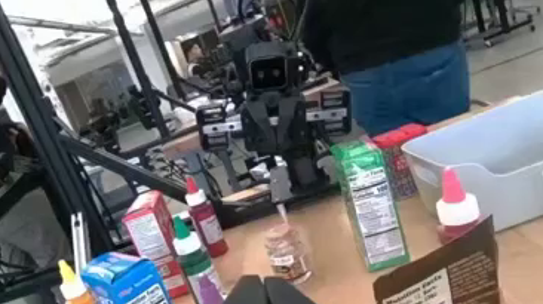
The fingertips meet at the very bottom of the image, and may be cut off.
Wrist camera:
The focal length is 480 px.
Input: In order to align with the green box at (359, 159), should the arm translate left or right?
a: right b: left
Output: a
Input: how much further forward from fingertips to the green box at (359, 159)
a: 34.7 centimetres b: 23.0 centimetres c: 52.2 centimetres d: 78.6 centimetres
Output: a
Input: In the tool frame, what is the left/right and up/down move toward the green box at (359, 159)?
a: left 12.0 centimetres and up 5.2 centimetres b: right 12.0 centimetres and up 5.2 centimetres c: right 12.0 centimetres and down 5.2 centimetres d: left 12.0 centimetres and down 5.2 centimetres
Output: c
